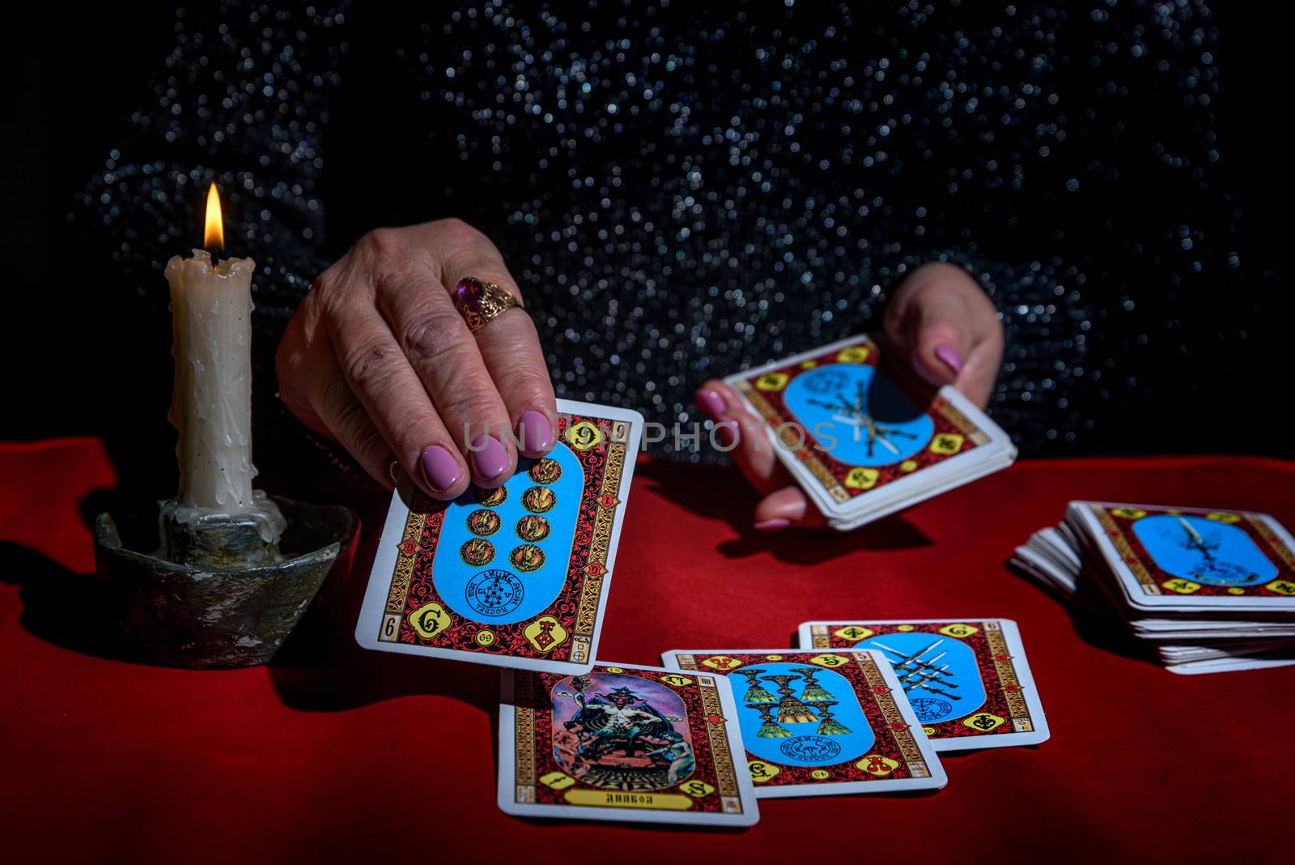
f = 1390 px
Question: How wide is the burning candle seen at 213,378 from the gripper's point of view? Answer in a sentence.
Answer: Edge to edge, the burning candle seen at 213,378 spans 0.027 m.

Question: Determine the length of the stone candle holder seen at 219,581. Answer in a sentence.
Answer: The actual length of the stone candle holder seen at 219,581 is close to 0.095 m.

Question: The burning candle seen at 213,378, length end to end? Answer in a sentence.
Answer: The real-world length of the burning candle seen at 213,378 comes to approximately 0.123 m.

